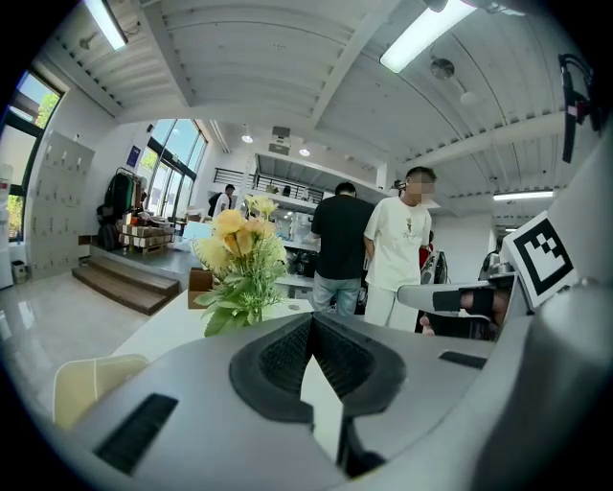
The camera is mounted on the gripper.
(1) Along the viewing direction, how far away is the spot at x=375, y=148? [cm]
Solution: about 206.9 centimeters
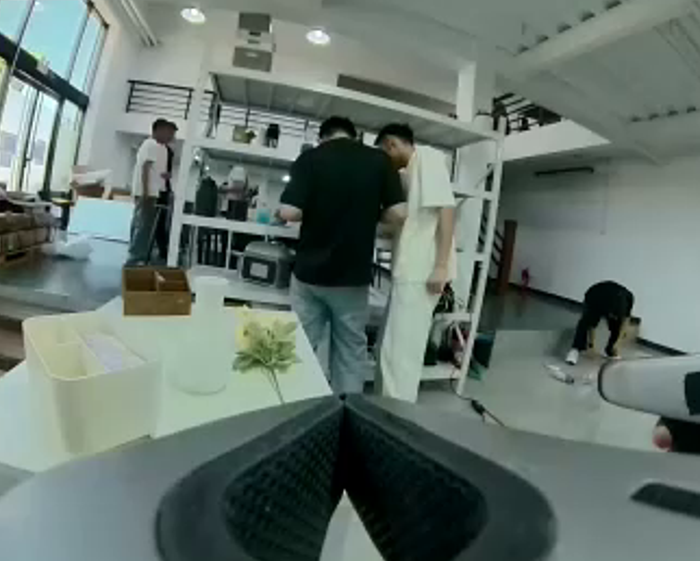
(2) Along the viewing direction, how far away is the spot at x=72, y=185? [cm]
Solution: about 433.1 centimeters
